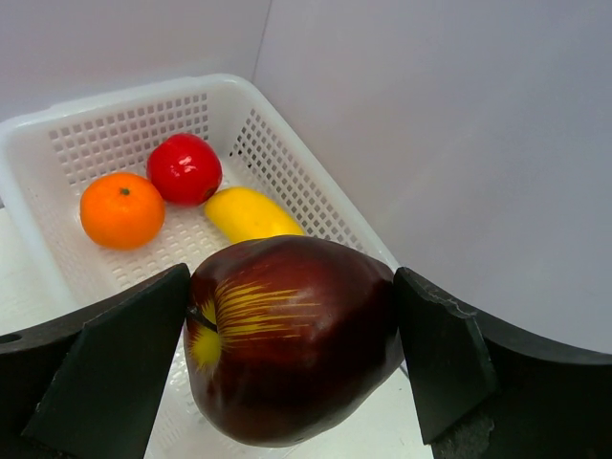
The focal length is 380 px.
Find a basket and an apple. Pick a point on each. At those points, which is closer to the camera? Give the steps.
Basket: pixel (287, 182), depth ≈ 43.1 cm
Apple: pixel (296, 316), depth ≈ 11.0 cm
Compare the depths: 11.0 < 43.1
Closer to the camera: apple
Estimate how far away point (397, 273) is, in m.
0.145
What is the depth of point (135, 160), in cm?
41.1
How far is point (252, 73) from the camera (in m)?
0.463
